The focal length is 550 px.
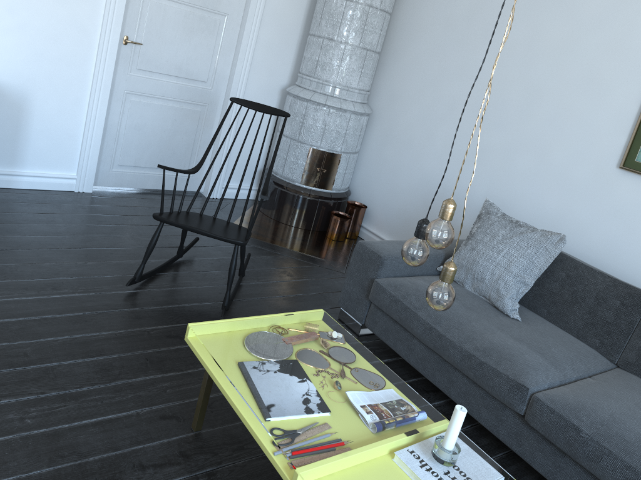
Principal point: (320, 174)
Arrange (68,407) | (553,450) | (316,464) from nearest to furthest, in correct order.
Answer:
(68,407) < (553,450) < (316,464)

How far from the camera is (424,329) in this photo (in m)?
2.58

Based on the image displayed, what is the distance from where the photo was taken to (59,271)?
9.26 ft

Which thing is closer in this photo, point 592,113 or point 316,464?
point 592,113

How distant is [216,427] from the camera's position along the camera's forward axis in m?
2.03

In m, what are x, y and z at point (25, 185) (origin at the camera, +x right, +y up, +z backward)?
(-2.01, -0.07, -3.75)

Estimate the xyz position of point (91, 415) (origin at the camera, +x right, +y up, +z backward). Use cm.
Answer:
(-80, -85, -193)

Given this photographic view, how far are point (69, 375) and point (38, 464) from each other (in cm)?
45

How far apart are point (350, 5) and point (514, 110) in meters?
1.46

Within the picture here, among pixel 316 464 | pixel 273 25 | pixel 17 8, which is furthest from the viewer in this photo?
pixel 316 464

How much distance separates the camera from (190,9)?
410 cm

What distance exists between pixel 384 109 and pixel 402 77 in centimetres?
31

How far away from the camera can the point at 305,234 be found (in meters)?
4.37

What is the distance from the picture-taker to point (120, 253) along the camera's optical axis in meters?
3.20

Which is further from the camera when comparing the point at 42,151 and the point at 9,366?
the point at 42,151

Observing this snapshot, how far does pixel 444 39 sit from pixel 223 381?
3.16 metres

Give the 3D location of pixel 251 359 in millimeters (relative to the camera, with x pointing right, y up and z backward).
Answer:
(-1342, -3588, -10694)

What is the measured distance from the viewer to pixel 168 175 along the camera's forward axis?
14.5 ft

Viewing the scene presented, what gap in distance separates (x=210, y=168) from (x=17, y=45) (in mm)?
1494

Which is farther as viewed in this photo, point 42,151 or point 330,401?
point 330,401

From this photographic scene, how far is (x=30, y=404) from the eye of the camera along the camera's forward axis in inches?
75.1

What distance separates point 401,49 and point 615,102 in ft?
5.84

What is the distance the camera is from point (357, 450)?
5.73 metres
